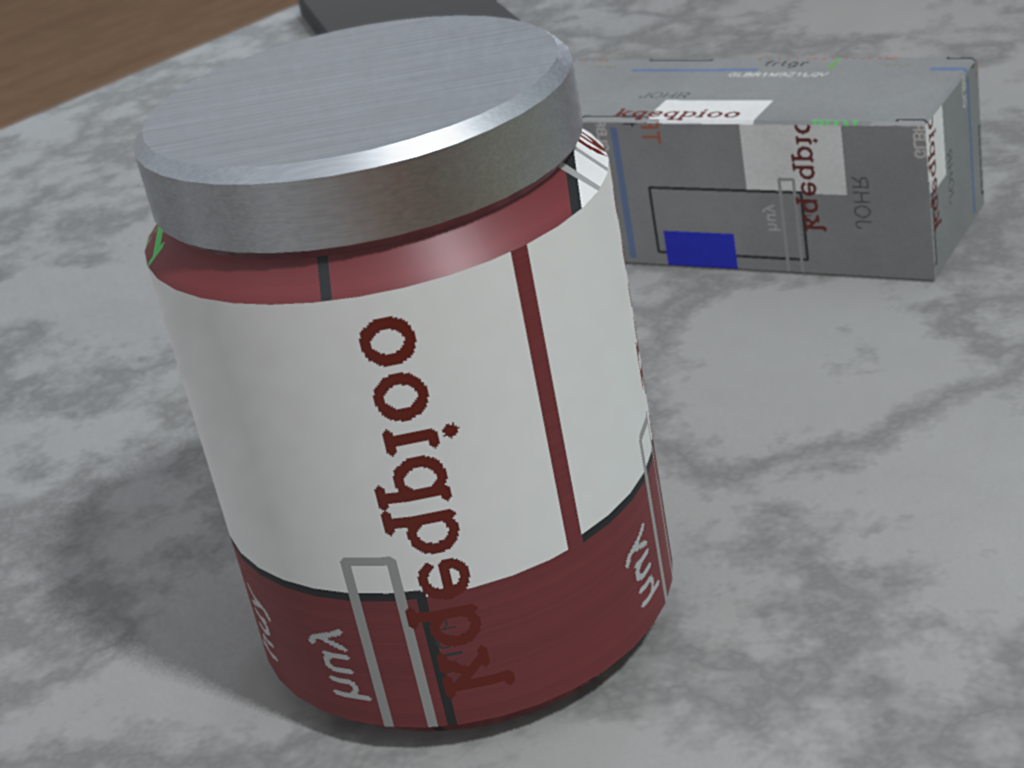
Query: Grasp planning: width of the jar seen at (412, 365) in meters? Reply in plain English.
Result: About 0.075 meters, judging by the image.
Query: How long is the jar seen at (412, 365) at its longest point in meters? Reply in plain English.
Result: close to 0.124 meters
